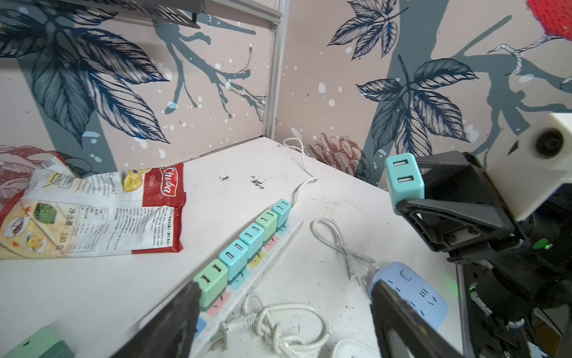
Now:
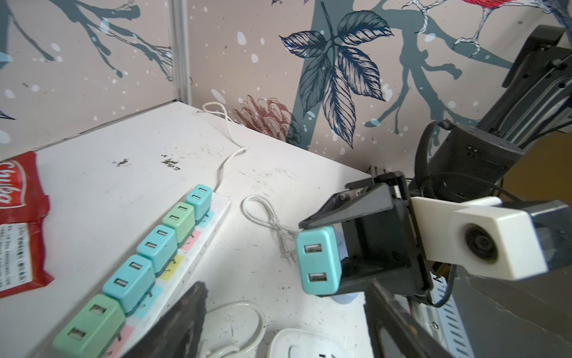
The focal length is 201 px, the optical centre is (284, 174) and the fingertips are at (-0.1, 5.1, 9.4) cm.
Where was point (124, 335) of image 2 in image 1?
[224, 297]
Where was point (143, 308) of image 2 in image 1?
[236, 283]
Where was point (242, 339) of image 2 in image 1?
[307, 338]
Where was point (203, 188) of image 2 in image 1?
[284, 202]
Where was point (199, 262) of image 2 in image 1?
[275, 262]
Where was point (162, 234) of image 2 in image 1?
[255, 229]
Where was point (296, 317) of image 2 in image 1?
[359, 337]
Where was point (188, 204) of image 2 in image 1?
[274, 212]
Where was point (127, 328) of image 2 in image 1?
[226, 293]
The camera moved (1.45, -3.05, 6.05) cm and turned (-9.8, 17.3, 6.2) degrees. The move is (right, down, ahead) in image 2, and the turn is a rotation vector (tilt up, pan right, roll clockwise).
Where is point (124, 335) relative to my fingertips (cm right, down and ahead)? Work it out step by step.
Same point in image 1: (224, 297)
Lens distortion: small
Corrected for the turn = (224, 297) rotated by (9.8, -17.3, -6.2) degrees = (172, 275)
Parallax in y = 275 − 335 = -60 px
Pixels from centre = 275 − 174 = 101 px
Depth = (focal length × move down − pixels from centre × move ahead) ÷ parallax = (201 × (-3.05) − 101 × 6.05) ÷ (-60) = (-613.05 − 611.05) ÷ (-60) = -1224.1 ÷ (-60) = 20.4 cm
Right of the camera ≈ -16.3 cm
Down from the camera ≈ 15.3 cm
Offset = (right, down, depth) − fingertips = (-16.3, 15.3, 20.4) − (-0.1, 5.1, 9.4) = (-16.2, 10.2, 11.0) cm
Would closing now pinch that exact spot? no
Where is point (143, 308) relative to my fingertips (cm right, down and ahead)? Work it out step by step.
Same point in image 1: (236, 283)
Lens distortion: small
Corrected for the turn = (236, 283) rotated by (9.8, -17.3, -6.2) degrees = (183, 259)
Parallax in y = 259 − 308 = -49 px
Pixels from centre = 259 − 174 = 85 px
Depth = (focal length × move down − pixels from centre × move ahead) ÷ parallax = (201 × (-3.05) − 85 × 6.05) ÷ (-49) = (-613.05 − 514.25) ÷ (-49) = -1127.3 ÷ (-49) = 23.0 cm
Right of the camera ≈ -16.2 cm
Down from the camera ≈ 14.3 cm
Offset = (right, down, depth) − fingertips = (-16.2, 14.3, 23.0) − (-0.1, 5.1, 9.4) = (-16.1, 9.2, 13.6) cm
Would closing now pinch that exact spot? no
